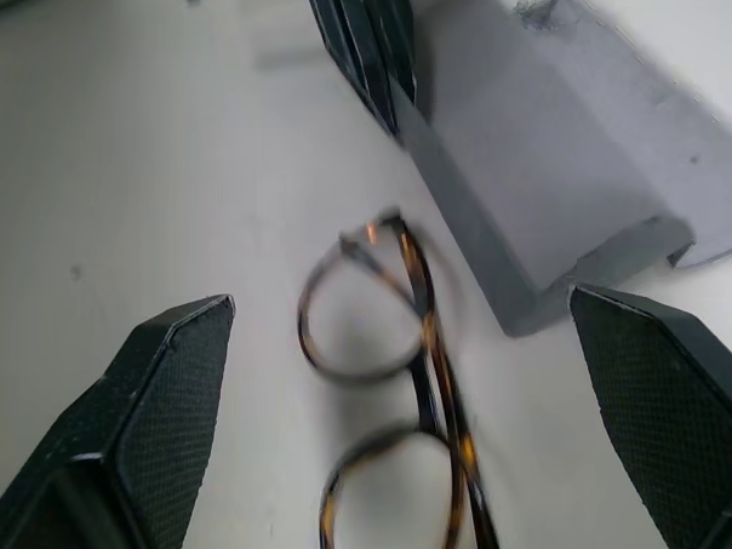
**Question:** Which one is more distant from the lens: the surface at (484, 350) or the surface at (652, 347)? Answer in a sentence.
**Answer:** The surface at (484, 350) is deeper.

**Question:** Estimate how far from the lens the surface at (160, 442) is. Report lengths in meters. Tell me briefly.
**Answer:** Estimated at 0.065 metres.

**Question:** Measure the surface at (484, 350) to the surface at (160, 442), straight line. Report lengths in meters. Tell me briefly.
**Answer:** 0.110 metres

**Question:** Estimate depth: the surface at (490, 253). Report lengths in meters. Answer in a sentence.
**Answer:** Its depth is about 0.160 metres.

**Question:** Guess how far the surface at (646, 326) is from the lens. Report lengths in meters. Tell me briefly.
**Answer:** 0.076 metres from the camera.

**Question:** I'd like the distance from the camera to the surface at (634, 445). Report lengths in meters. Tell me briefly.
**Answer:** About 0.079 metres from the camera.

**Question:** Between the surface at (439, 522) and the surface at (490, 253), what's the distance? Report lengths in meters. Tell me briefly.
**Answer:** About 0.083 metres apart.

**Question:** What's the depth to the surface at (439, 522)? Report lengths in meters. Tell me briefly.
**Answer:** 0.129 metres, roughly.

